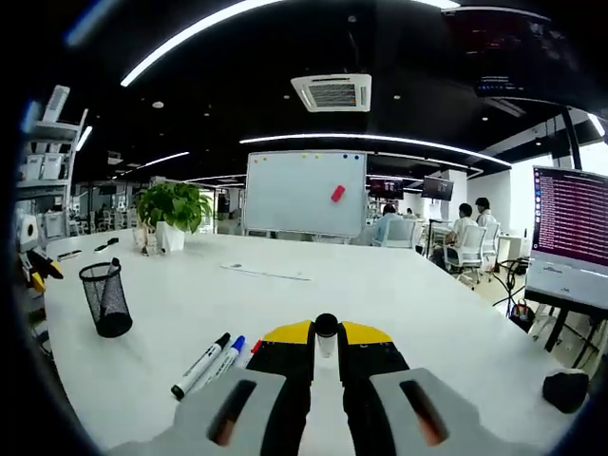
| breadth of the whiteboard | 59.9 cm |
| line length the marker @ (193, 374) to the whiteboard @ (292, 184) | 135.4 cm |
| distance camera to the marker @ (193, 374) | 14.1 cm |
